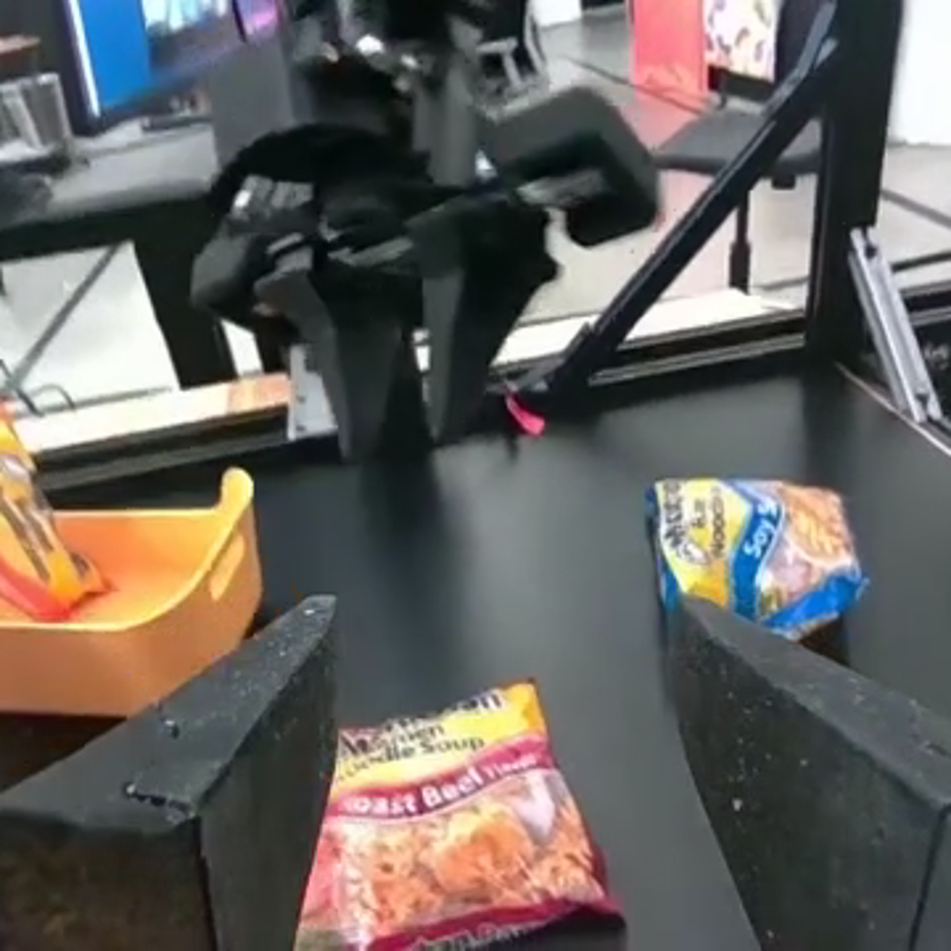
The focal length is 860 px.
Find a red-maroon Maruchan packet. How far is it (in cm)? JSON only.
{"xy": [460, 859], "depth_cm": 32.7}
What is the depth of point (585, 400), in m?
0.679
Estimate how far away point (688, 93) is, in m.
5.005
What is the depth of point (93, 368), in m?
3.096
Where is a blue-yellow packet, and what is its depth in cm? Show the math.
Position in the image: (748, 537)
Endpoints: (659, 555), (857, 562)
Size in pixels = √((857 - 659)² + (562 - 555)²) = 198 px
Physical size ≈ 9.5 cm
Depth = focal length · physical size / size in pixels = 860 · 9.5 / 198 = 41.3 cm
